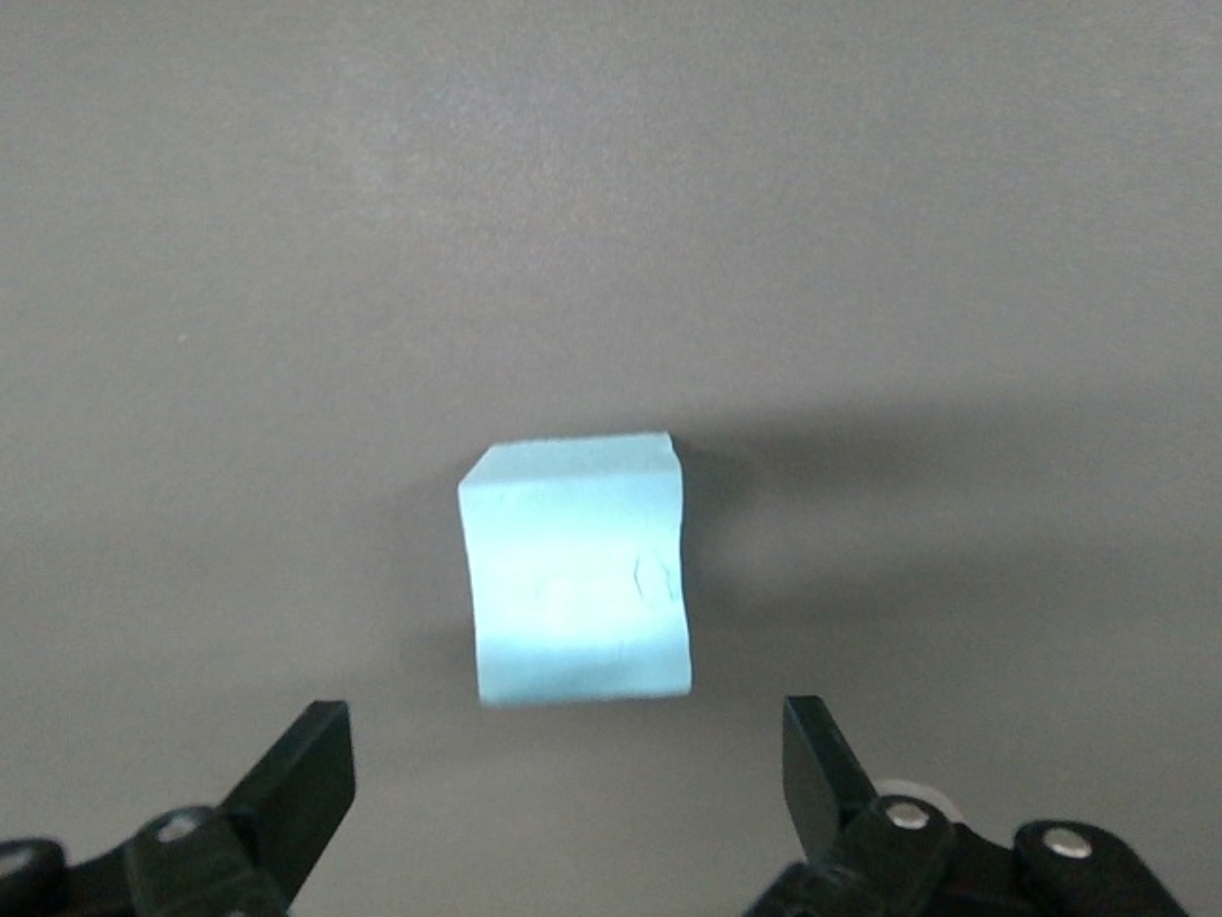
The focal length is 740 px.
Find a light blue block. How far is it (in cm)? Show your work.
Position in the image: (569, 520)
Opposite edges: (470, 575), (678, 563)
Size in the image = sqrt((678 - 470)^2 + (575 - 563)^2) = 208 px
True size ≈ 5.3 cm
Depth = focal length * true size / size in the image = 740 * 5.3 / 208 = 18.9 cm
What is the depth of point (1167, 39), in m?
0.216
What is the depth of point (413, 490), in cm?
24.7
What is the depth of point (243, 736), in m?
0.266
